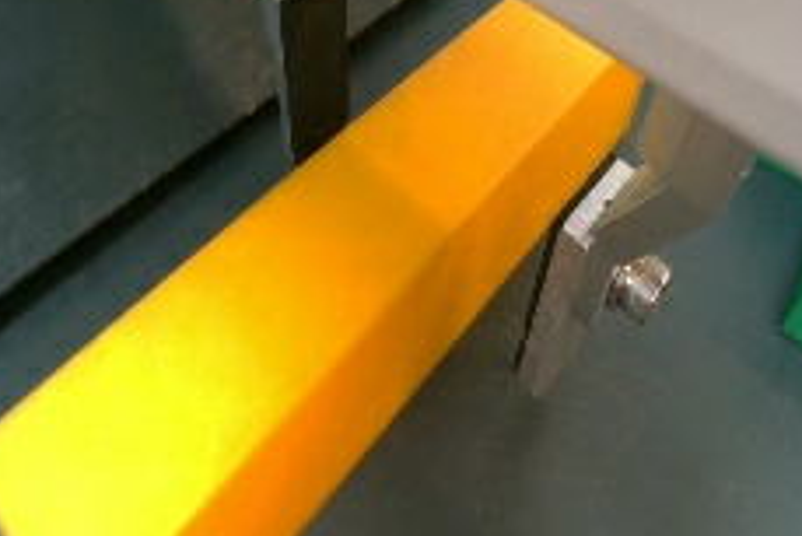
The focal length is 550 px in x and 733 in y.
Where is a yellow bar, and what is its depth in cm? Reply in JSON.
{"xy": [152, 485], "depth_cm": 9.2}
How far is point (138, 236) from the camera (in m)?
0.17
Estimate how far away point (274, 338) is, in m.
0.11
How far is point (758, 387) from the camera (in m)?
0.15
